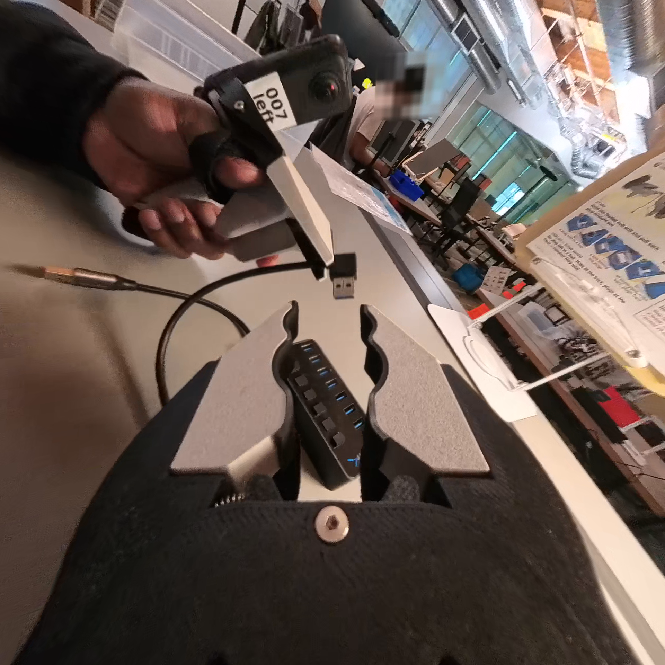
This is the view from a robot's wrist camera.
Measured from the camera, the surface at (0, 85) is 18.0 cm away.
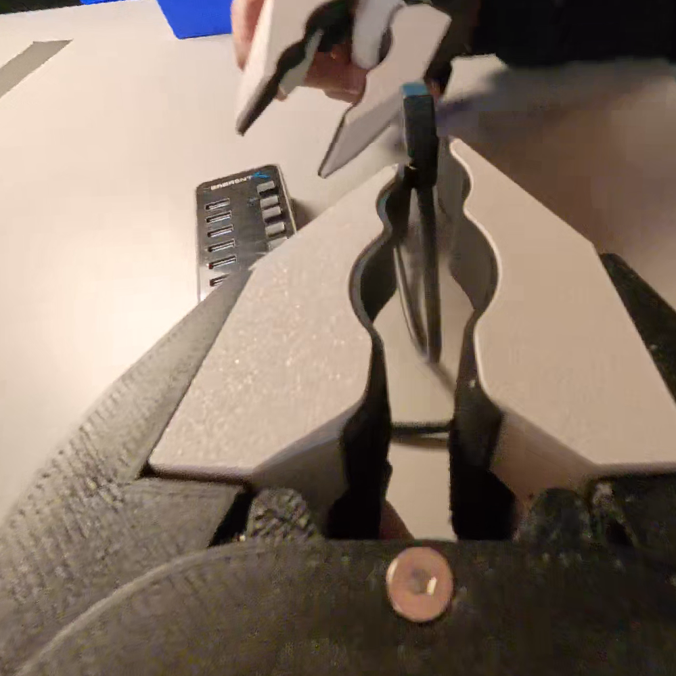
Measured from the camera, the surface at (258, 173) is 31.0 cm away.
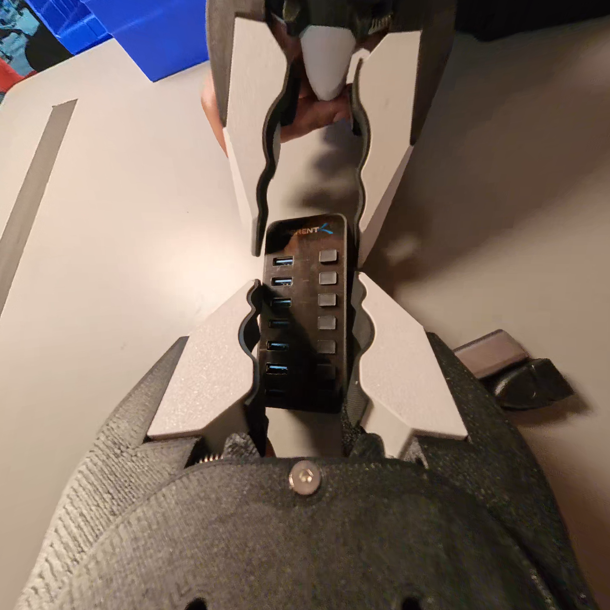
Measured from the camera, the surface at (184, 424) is 6.4 cm away.
